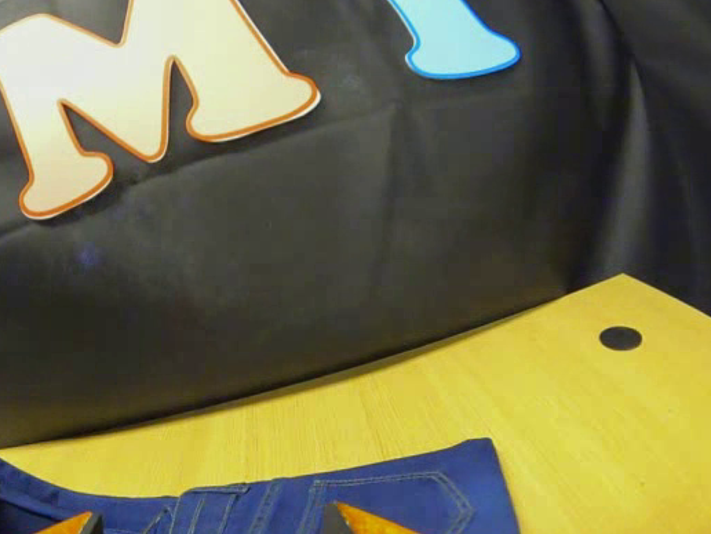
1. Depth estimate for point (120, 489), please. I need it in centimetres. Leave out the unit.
39.8
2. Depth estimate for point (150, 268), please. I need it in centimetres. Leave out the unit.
46.0
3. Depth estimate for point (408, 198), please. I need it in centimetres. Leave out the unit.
51.6
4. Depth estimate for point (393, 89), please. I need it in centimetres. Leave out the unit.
47.6
